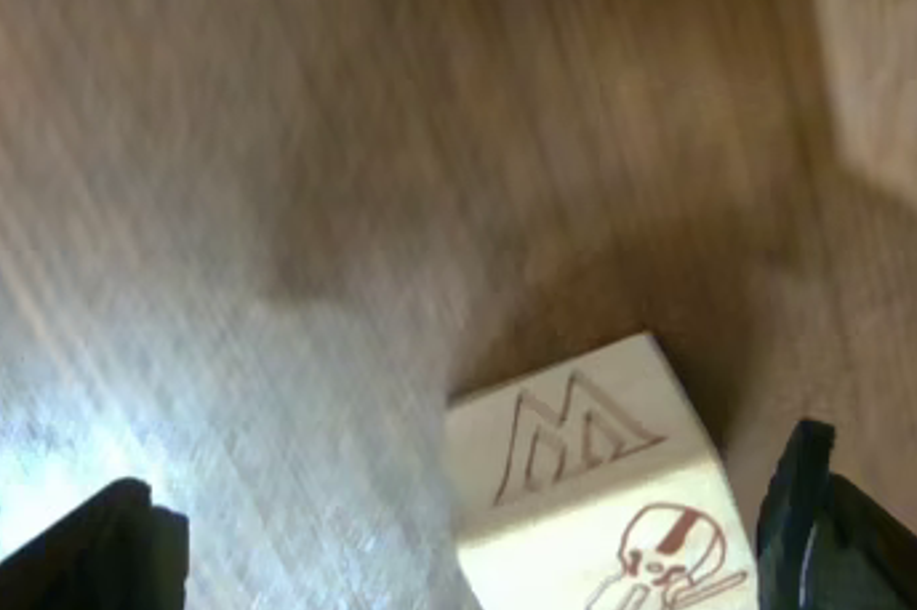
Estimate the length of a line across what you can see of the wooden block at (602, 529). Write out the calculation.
Actual span ≈ 3.2 cm
Endpoints: (469, 579), (727, 484)
Apparent span = √((727 - 469)² + (579 - 484)²) = 275 px
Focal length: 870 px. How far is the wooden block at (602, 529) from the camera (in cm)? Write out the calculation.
Depth = focal length · actual span / apparent span = 870 · 3.2 / 275 = 10.1 cm
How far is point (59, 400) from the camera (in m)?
0.122
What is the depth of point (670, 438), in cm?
10.3
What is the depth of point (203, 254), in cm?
11.5
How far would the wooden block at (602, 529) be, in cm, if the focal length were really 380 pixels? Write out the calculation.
Depth = focal length · actual span / apparent span = 380 · 3.2 / 275 = 4.4 cm
